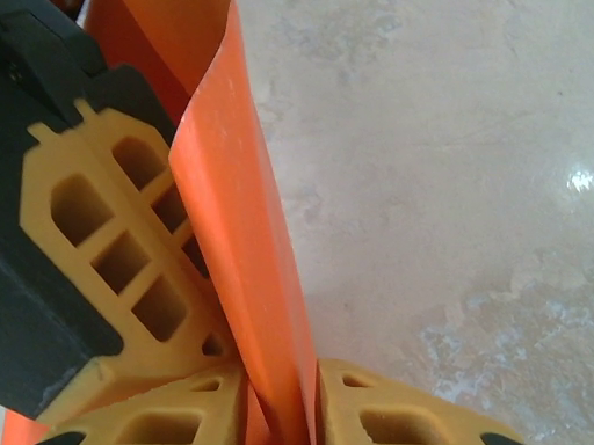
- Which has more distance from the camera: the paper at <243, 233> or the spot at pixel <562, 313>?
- the spot at pixel <562, 313>
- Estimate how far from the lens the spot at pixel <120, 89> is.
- 9.1 cm
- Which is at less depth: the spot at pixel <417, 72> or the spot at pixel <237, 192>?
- the spot at pixel <237, 192>
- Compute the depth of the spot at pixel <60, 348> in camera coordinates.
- 7.0 cm
